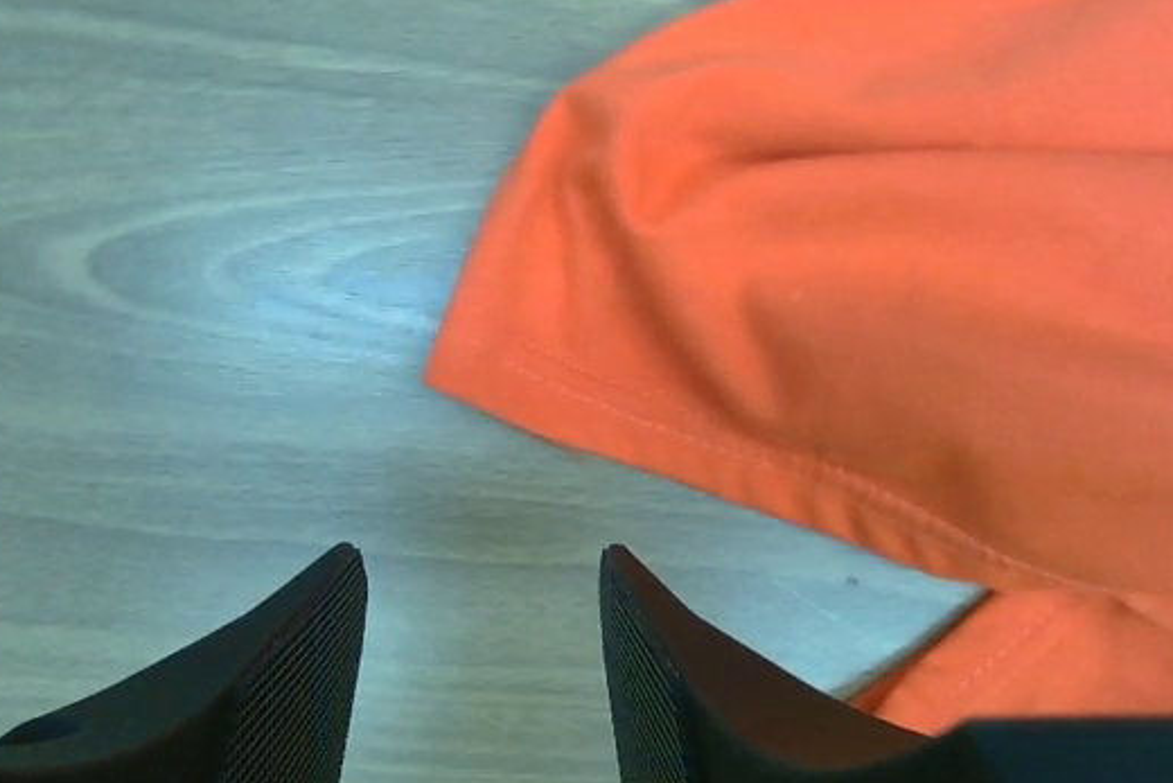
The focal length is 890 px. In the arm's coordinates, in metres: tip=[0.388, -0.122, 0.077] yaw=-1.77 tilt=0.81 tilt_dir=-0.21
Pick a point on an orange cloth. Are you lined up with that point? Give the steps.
Orange cloth: pixel (860, 256)
Going straight down, the gripper lands at: (489, 506)
Gap right in the picture ≈ 0.077 m
Gap up in the picture ≈ 0.054 m
Picture right, in the arm's axes = (cos(yaw), sin(yaw)) = (cos(-1.77), sin(-1.77)) = (-0.198, -0.980)
Picture up, in the arm's axes = (-sin(yaw), cos(yaw)) = (0.980, -0.198)
Move = gap right · picture right + gap up · picture up = 0.077 · (-0.198, -0.980) + 0.054 · (0.980, -0.198) = (0.038, -0.086) m
Goal = tip + move = (0.388, -0.122) + (0.038, -0.086) = (0.426, -0.208) m
Length of the move = √(0.038² + (-0.086)²) = 0.094 m
Lined up (within 0.02 m)? 0.094 ≥ 0.02, so no
